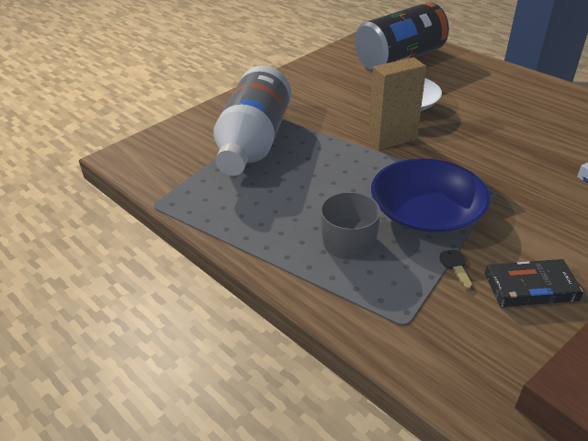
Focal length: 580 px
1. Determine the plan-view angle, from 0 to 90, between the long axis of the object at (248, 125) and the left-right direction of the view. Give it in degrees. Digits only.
79
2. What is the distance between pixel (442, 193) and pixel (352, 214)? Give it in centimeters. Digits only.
10.1
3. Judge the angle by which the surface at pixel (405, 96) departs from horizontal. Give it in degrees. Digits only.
90
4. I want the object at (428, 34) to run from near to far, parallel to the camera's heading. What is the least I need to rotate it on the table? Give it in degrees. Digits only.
55
